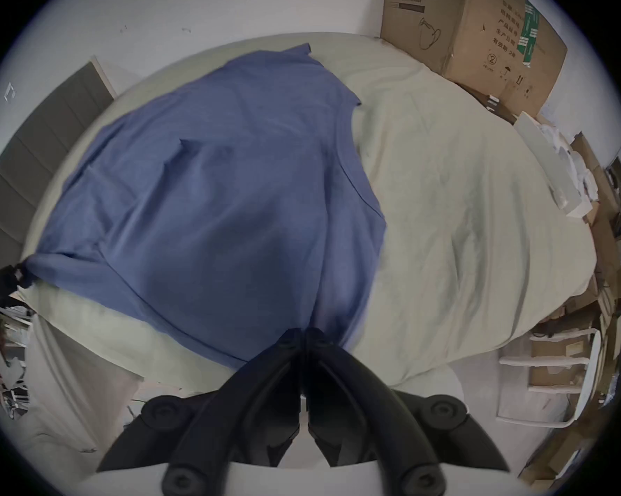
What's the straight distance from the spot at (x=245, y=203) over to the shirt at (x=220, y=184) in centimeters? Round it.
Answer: Roughly 4 centimeters
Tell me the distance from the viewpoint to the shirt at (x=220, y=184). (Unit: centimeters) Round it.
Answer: Roughly 16 centimeters
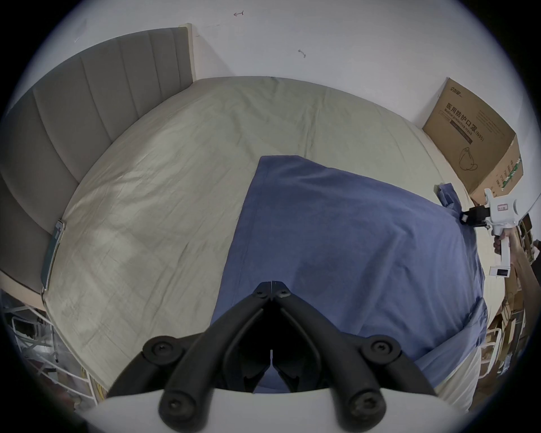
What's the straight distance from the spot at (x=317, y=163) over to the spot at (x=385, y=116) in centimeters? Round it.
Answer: Roughly 65 centimeters
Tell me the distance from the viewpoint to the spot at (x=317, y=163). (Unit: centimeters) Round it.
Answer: Roughly 26 centimeters
